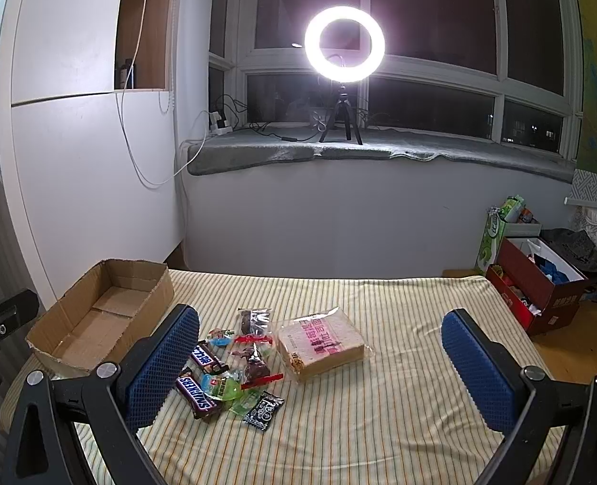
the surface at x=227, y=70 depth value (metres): 1.331
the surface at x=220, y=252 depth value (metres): 1.024
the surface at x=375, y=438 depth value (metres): 0.258
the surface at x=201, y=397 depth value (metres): 0.293
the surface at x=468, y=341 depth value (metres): 0.081
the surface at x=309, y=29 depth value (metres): 0.725
